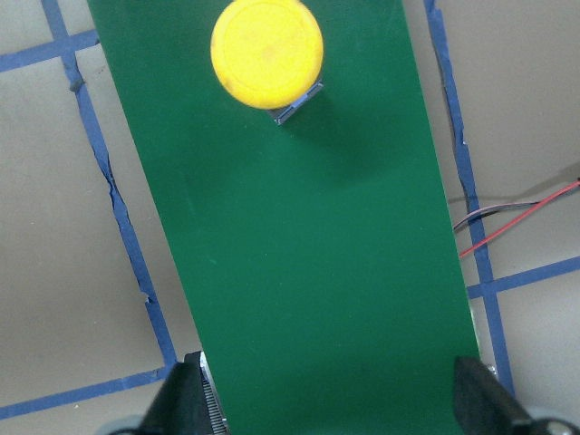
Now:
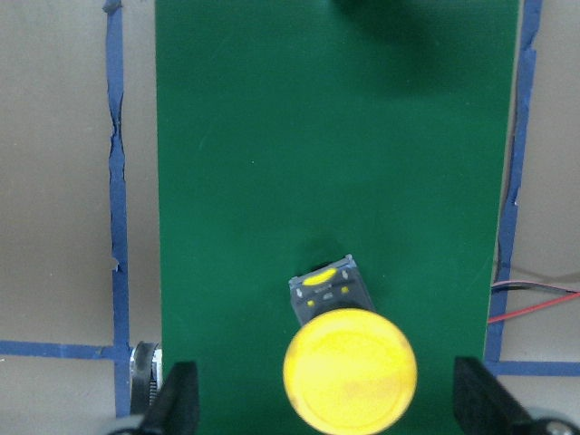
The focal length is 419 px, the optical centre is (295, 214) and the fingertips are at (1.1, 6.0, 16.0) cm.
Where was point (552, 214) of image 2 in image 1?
[497, 142]
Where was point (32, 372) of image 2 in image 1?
[104, 409]
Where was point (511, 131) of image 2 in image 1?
[441, 83]
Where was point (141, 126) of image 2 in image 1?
[131, 176]
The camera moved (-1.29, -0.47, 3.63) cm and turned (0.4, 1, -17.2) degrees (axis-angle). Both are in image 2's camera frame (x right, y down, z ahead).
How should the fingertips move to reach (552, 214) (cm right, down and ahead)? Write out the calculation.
Same point in image 1: (497, 142)
Lens distortion: small
Without the rotation = (497, 142) rotated by (-0.4, -1, 17.2) degrees = (500, 207)
Shift in x = 500 - 552 = -52 px
Pixels from centre = 500 - 295 = 205 px
Depth = (focal length * move right - pixels from centre * move ahead) / shift = (419 * (-1.29) - 205 * 3.63) / (-52) = (-540.51 - 744.15) / (-52) = -1284.66 / (-52) = 24.7 cm
Right of the camera = (x - centre x) * depth / focal length = (552 - 295) * 24.7 / 419 = 15.2 cm
Down from the camera = (y - centre y) * depth / focal length = (214 - 214) * 24.7 / 419 = 0.0 cm
Offset = (right, down, depth) - fingertips = (15.2, 0.0, 24.7) - (1.1, 6.0, 16.0) = (14.1, -6.0, 8.7) cm
Between the fingers? no
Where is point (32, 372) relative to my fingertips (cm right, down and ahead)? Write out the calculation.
Same point in image 1: (104, 409)
Lens distortion: small
Without the rotation = (104, 409) rotated by (-0.4, -1, 17.2) degrees = (44, 347)
Shift in y = 347 - 372 = -25 px
Pixels from centre = 347 - 214 = 133 px
Depth = (focal length * move down - pixels from centre * move ahead) / shift = (419 * (-0.47) - 133 * 3.63) / (-25) = (-196.93 - 482.79) / (-25) = -679.72 / (-25) = 27.2 cm
Right of the camera = (x - centre x) * depth / focal length = (32 - 295) * 27.2 / 419 = -17.1 cm
Down from the camera = (y - centre y) * depth / focal length = (372 - 214) * 27.2 / 419 = 10.3 cm
Offset = (right, down, depth) - fingertips = (-17.1, 10.3, 27.2) - (1.1, 6.0, 16.0) = (-18.2, 4.3, 11.2) cm
Between the fingers? no
